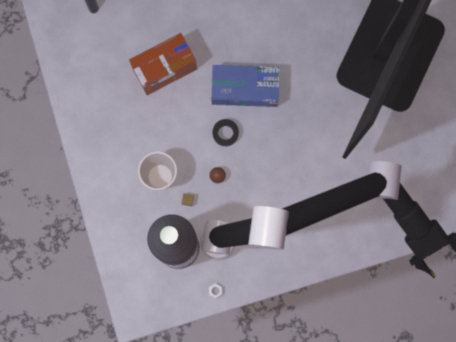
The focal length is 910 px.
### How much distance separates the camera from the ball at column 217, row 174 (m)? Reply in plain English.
About 1.84 meters from the camera.

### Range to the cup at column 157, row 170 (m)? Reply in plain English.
I'd say 1.88 meters.

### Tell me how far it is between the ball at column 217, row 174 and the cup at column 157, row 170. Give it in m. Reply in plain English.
Around 0.13 meters.

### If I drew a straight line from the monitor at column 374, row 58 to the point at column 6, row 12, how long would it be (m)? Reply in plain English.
Roughly 1.32 meters.

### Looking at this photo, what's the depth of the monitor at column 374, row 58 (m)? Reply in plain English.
Looks like 1.91 meters.

